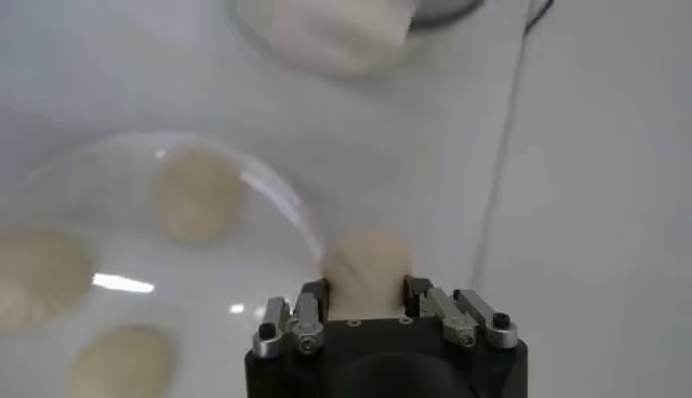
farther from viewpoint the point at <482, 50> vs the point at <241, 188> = The point at <482, 50>
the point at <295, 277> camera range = 408 mm
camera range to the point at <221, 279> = 382 mm
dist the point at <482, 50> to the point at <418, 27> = 292 mm
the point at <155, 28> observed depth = 369 mm
